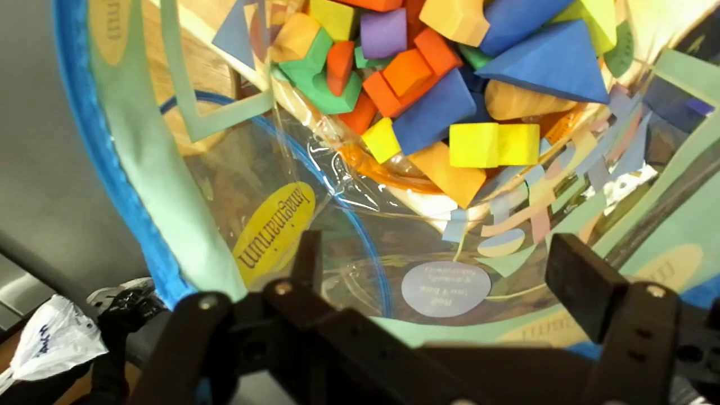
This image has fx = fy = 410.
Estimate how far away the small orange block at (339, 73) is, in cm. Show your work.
Physical span: about 4.6 cm
Opposite edges: (338, 96), (341, 42)
Span in pixels = sqrt((341 - 338)^2 + (96 - 42)^2) = 54 px
Distance = focal length * physical span / span in pixels = 410 * 4.6 / 54 = 34.9 cm
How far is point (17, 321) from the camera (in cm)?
191.6
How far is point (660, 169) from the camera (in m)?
0.204
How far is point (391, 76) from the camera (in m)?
0.340
